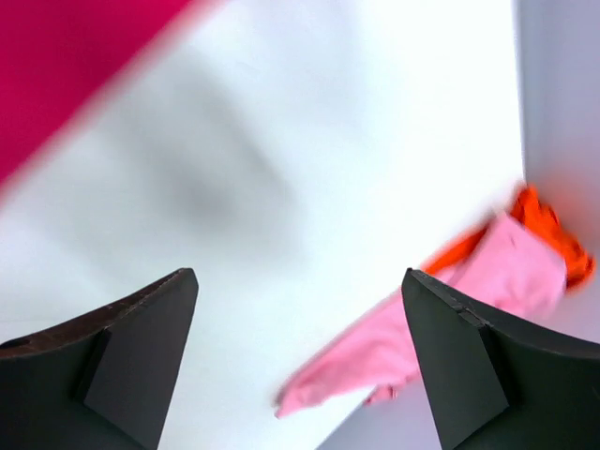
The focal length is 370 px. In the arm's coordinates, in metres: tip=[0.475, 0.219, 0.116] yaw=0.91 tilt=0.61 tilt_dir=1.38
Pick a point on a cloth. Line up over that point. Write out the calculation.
Cloth: pixel (513, 272)
Going straight down, the gripper lands at: (204, 173)
Gap right in the image: about 0.331 m
Gap up in the image: about -0.196 m
Image right, in the arm's axes = (cos(yaw), sin(yaw)) = (cos(0.91), sin(0.91)) = (0.614, 0.790)
Image up, in the arm's axes = (-sin(yaw), cos(yaw)) = (-0.790, 0.614)
Move = gap right * image right + gap up * image up = 0.331 * (0.614, 0.790) + (-0.196) * (-0.790, 0.614) = (0.358, 0.141) m
New position = tip + move = (0.475, 0.219) + (0.358, 0.141) = (0.833, 0.360) m
Length of the move = sqrt(0.358^2 + 0.141^2) = 0.385 m
Lined up already (within 0.02 m)? 0.385 >= 0.02, so no
